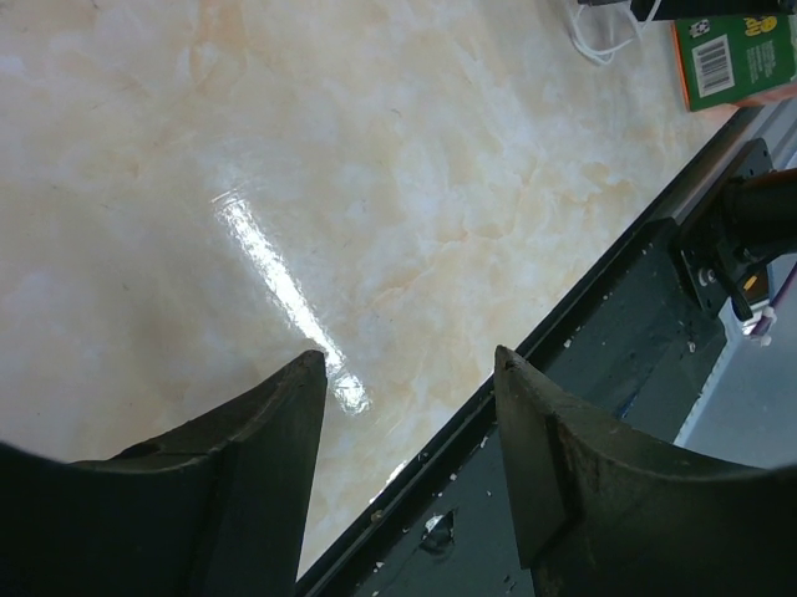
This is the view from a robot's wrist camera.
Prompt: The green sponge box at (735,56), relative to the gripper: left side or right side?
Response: right

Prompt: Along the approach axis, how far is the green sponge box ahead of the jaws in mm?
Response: 264

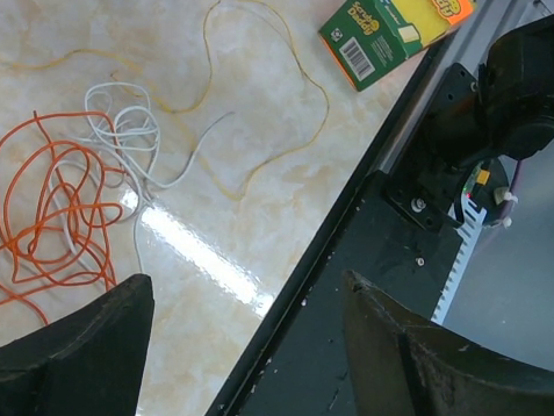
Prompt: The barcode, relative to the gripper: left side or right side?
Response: right

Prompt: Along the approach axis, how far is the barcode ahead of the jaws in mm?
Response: 301

